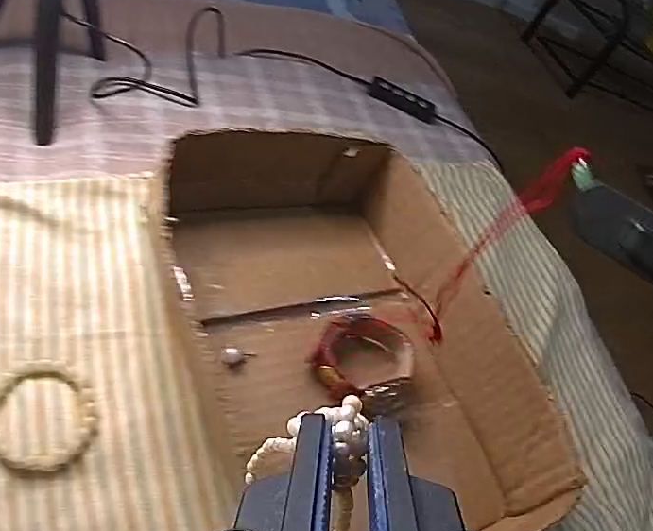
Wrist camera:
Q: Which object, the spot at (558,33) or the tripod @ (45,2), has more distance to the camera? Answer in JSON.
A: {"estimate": "spot at (558,33)"}
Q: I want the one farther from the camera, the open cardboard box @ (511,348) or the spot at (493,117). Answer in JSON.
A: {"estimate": "spot at (493,117)"}
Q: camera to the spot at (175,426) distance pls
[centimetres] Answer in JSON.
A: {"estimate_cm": 27.6}
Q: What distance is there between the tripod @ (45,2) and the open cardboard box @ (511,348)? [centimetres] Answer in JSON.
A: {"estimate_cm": 36.0}
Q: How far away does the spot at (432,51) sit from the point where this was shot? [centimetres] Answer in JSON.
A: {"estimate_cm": 152.4}
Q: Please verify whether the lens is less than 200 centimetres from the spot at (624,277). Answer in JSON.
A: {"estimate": true}
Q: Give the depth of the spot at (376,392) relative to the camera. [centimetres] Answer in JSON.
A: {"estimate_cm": 30.7}
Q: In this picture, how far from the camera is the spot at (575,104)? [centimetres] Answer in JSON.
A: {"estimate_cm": 173.5}
